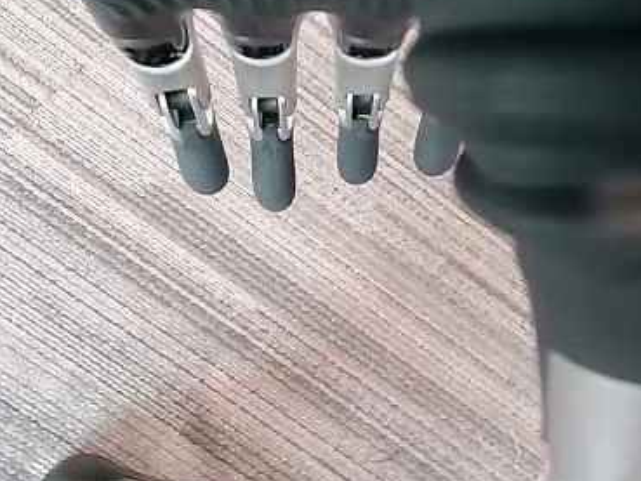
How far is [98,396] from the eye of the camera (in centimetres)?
37.8

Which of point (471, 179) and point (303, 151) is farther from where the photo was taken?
point (303, 151)

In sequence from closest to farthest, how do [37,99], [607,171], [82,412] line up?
[607,171], [82,412], [37,99]

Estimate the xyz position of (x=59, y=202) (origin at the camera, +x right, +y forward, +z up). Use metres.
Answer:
(-0.207, 0.412, 0.030)

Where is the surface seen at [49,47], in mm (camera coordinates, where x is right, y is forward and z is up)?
(-229, 446, 162)

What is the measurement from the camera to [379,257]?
0.481m

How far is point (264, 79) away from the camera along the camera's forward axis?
0.135 metres

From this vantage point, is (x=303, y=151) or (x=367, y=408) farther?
(x=303, y=151)

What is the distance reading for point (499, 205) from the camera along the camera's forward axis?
6.5cm

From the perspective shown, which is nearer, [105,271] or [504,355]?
[105,271]

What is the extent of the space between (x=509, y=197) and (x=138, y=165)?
0.421 m

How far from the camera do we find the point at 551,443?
0.073 meters

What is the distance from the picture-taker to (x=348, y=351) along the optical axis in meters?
0.443

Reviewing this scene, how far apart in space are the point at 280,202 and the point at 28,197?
31.6cm

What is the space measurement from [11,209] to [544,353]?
42.7 cm

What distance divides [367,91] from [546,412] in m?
0.101

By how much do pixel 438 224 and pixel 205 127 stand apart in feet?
1.290

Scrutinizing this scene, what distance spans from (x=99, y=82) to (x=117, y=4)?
409 mm

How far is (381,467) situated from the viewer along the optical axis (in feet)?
1.378

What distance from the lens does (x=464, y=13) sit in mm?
56

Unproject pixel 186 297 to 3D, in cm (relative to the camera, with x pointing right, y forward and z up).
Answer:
(-10.8, 41.8, -4.7)

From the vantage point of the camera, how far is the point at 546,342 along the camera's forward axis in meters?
0.069

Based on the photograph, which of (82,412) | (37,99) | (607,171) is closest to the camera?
(607,171)
